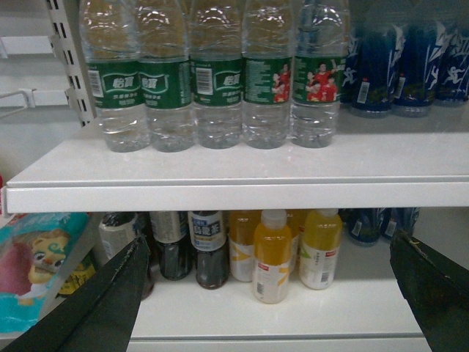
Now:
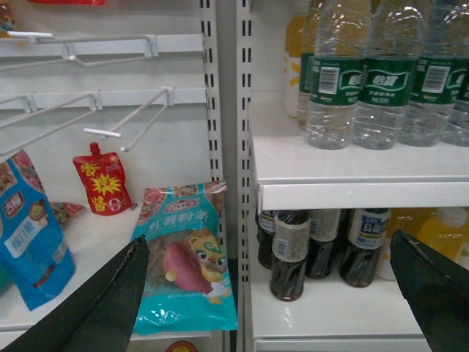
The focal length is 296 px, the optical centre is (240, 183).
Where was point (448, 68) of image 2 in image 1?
[210, 70]
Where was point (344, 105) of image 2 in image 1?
[116, 108]
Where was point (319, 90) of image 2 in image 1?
[93, 93]
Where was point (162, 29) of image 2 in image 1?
[12, 31]
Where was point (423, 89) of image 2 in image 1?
[198, 91]
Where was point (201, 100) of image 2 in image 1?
[63, 102]
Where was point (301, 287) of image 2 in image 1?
[143, 288]
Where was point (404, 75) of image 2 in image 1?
[162, 77]
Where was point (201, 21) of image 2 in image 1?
[53, 23]
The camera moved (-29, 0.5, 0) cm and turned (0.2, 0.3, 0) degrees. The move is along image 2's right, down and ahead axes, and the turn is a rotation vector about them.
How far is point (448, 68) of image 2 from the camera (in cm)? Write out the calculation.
In image 1: (210, 70)
Lens distortion: small
Without the rotation = (210, 70) rotated by (-0.2, -0.3, 0) degrees = (208, 71)
Shift in x = 208 - 448 = -240 px
Pixels from centre = 208 - 240 = -32 px
Depth = (focal length · move right - pixels from centre · move ahead) / shift = (296 · (-29) - (-32) · 0) / (-240) = (-8584 - 0) / (-240) = -8584 / (-240) = 35.8 cm
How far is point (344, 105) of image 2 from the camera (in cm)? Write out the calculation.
In image 1: (116, 108)
Lens distortion: small
Without the rotation = (116, 108) rotated by (-0.2, -0.3, 0) degrees = (114, 109)
Shift in x = 114 - 344 = -230 px
Pixels from centre = 114 - 240 = -126 px
Depth = (focal length · move right - pixels from centre · move ahead) / shift = (296 · (-29) - (-126) · 0) / (-230) = (-8584 - 0) / (-230) = -8584 / (-230) = 37.3 cm
